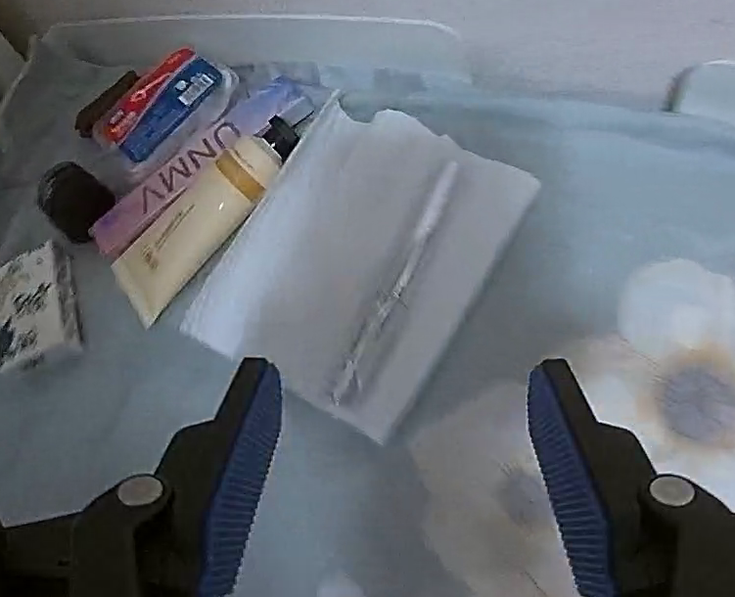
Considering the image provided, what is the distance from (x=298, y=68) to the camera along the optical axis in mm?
280

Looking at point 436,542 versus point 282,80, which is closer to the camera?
point 436,542

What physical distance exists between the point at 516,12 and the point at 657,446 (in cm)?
18.3

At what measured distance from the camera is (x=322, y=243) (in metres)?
0.238

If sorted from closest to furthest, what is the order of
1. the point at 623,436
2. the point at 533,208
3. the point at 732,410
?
the point at 623,436, the point at 732,410, the point at 533,208

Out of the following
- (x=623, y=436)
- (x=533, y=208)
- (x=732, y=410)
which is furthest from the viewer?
(x=533, y=208)

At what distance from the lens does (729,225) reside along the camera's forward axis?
214 millimetres

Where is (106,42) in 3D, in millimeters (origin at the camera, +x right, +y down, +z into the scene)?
(-156, -144, 309)

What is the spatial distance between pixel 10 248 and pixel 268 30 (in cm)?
17.9

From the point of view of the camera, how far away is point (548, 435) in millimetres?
103

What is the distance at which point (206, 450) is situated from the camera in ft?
0.306

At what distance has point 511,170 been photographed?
239mm

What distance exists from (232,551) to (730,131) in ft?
0.825

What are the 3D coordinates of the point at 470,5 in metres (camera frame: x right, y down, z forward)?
(0.043, -0.124, 0.234)

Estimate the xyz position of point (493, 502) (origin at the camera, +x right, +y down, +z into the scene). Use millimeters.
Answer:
(43, 73, 203)

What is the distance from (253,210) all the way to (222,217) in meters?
0.014

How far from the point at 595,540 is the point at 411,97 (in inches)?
8.91

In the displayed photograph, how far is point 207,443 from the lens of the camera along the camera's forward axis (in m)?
0.095

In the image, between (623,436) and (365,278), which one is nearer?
(623,436)

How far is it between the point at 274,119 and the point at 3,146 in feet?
0.563

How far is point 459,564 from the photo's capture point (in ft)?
0.650

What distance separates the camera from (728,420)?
0.191 meters

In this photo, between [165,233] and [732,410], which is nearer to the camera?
[732,410]
